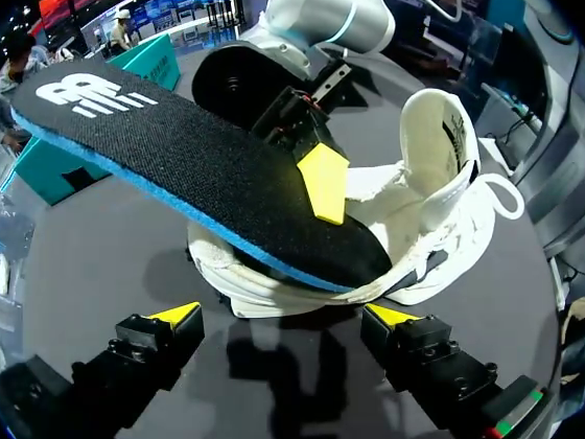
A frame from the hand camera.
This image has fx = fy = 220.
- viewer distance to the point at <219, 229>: 7.6 centimeters.
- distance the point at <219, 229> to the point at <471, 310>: 25.3 centimeters.
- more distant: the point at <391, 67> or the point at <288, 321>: The point at <391, 67>.
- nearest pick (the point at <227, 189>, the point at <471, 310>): The point at <227, 189>.
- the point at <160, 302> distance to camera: 18.0 centimeters.
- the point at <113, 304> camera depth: 17.3 centimeters.
